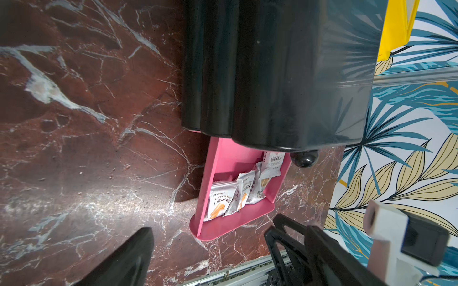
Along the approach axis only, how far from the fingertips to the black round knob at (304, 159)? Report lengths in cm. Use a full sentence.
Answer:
Ignoring sideways offset, the black round knob at (304, 159) is ahead of the fingertips along the tool axis by 9 cm.
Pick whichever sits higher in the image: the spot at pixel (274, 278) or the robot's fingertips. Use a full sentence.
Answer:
In the image, the robot's fingertips appear higher than the spot at pixel (274, 278).
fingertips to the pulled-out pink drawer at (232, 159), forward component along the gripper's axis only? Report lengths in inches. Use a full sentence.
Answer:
The pulled-out pink drawer at (232, 159) lies ahead of the gripper tips, along the gripper axis, by 6 in.
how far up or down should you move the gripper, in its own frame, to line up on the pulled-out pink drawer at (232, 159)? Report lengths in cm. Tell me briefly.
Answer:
It's 5 cm down in the gripper's frame.
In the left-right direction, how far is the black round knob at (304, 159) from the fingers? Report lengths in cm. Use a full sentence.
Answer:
The lateral offset of the black round knob at (304, 159) from the gripper fingertips is 9 cm to the right.
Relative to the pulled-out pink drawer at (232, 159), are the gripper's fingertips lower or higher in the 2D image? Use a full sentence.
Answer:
The gripper's fingertips are lower in the 2D image.
